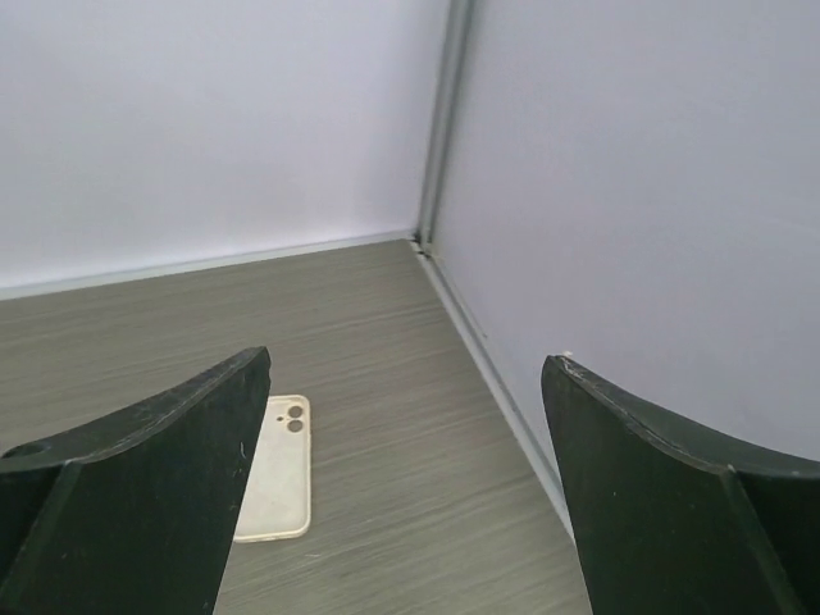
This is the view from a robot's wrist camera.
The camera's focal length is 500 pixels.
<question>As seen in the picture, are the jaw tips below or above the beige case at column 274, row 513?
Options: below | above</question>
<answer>above</answer>
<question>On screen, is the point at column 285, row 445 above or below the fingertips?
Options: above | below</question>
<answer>below</answer>
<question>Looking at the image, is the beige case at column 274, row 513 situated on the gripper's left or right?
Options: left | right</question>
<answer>left</answer>
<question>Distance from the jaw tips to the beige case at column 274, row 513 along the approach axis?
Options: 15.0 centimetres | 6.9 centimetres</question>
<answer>6.9 centimetres</answer>
